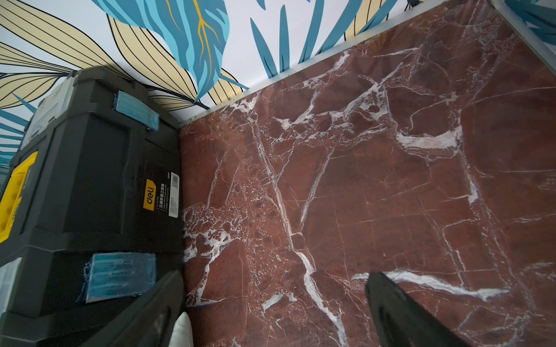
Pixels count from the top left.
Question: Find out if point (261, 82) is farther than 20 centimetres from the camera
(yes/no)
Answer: Yes.

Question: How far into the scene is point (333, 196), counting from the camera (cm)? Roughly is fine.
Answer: 27 centimetres.

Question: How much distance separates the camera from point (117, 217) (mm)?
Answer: 257 millimetres.

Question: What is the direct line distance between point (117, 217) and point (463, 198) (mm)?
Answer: 414 millimetres.

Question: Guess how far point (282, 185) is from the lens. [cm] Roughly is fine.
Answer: 31 centimetres.

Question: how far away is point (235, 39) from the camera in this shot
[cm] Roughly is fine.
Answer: 35 centimetres.

